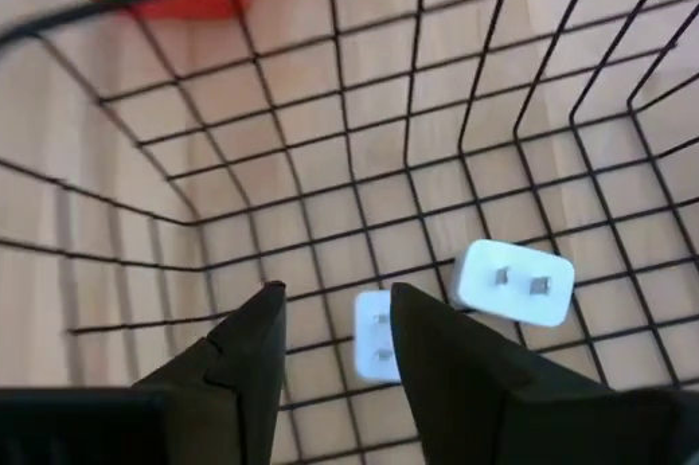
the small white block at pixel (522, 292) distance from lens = 0.164 m
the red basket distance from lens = 0.238 m
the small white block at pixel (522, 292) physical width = 0.027 m
